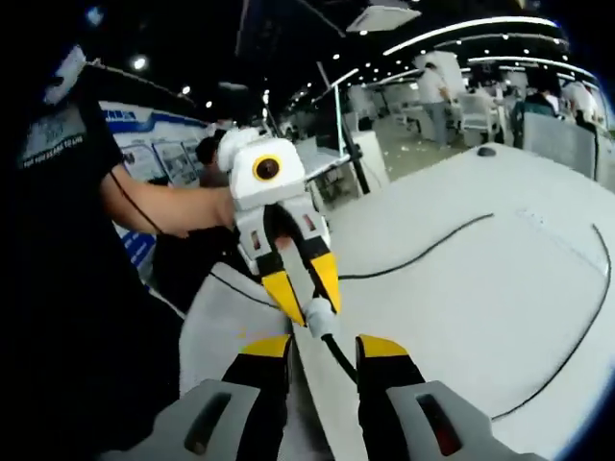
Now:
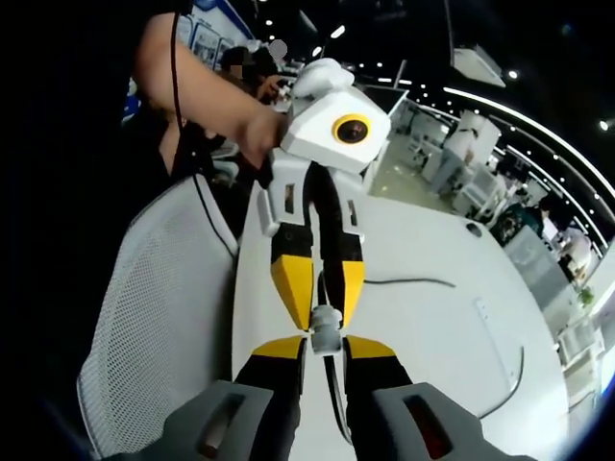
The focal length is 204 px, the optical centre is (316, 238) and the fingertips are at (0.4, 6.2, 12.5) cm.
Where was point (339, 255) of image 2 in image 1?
[308, 258]
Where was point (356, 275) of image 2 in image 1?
[327, 264]
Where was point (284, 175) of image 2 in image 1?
[248, 226]
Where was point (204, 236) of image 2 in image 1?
[244, 306]
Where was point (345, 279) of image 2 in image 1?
[317, 272]
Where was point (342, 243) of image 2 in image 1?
[306, 248]
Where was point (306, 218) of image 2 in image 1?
[271, 246]
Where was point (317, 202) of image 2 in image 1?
[285, 230]
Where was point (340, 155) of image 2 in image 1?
[273, 189]
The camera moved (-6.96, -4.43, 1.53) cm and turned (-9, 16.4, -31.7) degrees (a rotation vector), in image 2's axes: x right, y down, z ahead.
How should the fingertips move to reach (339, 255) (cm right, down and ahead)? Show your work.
In image 1: (308, 258)
Lens distortion: small
Corrected for the turn = (308, 258) rotated by (9, -16.4, 31.7) degrees = (249, 203)
Shift in x = 249 - 339 = -90 px
Pixels from centre = 249 - 316 = -67 px
Depth = (focal length · move right - pixels from centre · move ahead) / shift = (204 · (-6.96) - (-67) · 1.53) / (-90) = (-1419.84 - (-102.51)) / (-90) = -1317.33 / (-90) = 14.6 cm
Right of the camera = (x - centre x) · depth / focal length = (339 - 316) · 14.6 / 204 = 1.6 cm
Down from the camera = (y - centre y) · depth / focal length = (255 - 238) · 14.6 / 204 = 1.2 cm
From the fingertips = (right, down, depth) - fingertips = (1.6, 1.2, 14.6) - (0.4, 6.2, 12.5) = (1.2, -5.0, 2.1) cm
Between the fingers? no
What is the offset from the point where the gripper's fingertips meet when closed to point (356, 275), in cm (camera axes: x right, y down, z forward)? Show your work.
In image 1: (327, 264)
Lens distortion: small
Corrected for the turn = (327, 264) rotated by (9, -16.4, 31.7) degrees = (264, 219)
Shift in x = 264 - 356 = -92 px
Pixels from centre = 264 - 316 = -52 px
Depth = (focal length · move right - pixels from centre · move ahead) / shift = (204 · (-6.96) - (-52) · 1.53) / (-92) = (-1419.84 - (-79.56)) / (-92) = -1340.28 / (-92) = 14.6 cm
Right of the camera = (x - centre x) · depth / focal length = (356 - 316) · 14.6 / 204 = 2.9 cm
Down from the camera = (y - centre y) · depth / focal length = (275 - 238) · 14.6 / 204 = 2.6 cm
From the fingertips = (right, down, depth) - fingertips = (2.9, 2.6, 14.6) - (0.4, 6.2, 12.5) = (2.5, -3.6, 2.1) cm
Between the fingers? no
